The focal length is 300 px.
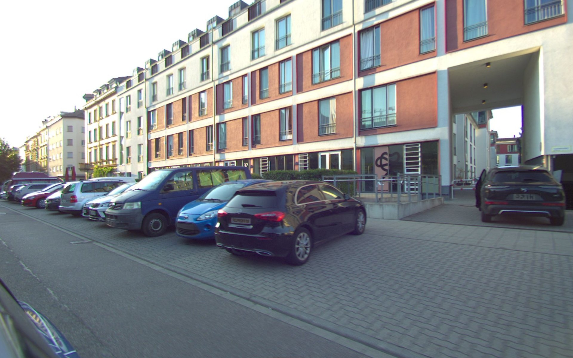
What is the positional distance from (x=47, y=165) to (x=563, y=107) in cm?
9665

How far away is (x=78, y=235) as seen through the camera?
9.03 m

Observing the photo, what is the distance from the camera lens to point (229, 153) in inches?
1043

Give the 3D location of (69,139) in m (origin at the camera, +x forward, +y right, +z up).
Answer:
(66.89, -47.65, 8.42)

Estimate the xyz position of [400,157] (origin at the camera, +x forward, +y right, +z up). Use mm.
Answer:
(16448, 6525, 1100)

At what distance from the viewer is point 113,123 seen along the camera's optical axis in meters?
46.3

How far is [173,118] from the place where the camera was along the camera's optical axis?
33.3 m

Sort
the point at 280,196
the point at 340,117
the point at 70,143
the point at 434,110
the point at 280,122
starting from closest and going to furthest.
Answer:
the point at 280,196 < the point at 434,110 < the point at 340,117 < the point at 280,122 < the point at 70,143

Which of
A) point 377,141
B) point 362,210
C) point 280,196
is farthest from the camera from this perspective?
point 377,141

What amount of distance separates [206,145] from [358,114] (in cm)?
1634

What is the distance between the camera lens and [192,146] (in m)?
31.3

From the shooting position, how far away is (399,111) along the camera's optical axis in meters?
16.5

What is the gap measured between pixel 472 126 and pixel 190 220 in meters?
44.9

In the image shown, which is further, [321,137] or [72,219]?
[321,137]

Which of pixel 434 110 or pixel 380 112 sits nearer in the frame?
pixel 434 110

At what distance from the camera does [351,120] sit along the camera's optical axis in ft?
60.4

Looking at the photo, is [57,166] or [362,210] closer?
[362,210]

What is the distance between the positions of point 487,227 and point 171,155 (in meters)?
31.8

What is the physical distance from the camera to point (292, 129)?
80.9 ft

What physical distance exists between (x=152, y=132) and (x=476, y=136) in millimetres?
46300

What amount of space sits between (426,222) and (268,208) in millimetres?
6079

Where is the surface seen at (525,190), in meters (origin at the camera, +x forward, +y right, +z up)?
(7.66, 6.26, -0.30)

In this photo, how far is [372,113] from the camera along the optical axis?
57.8 feet
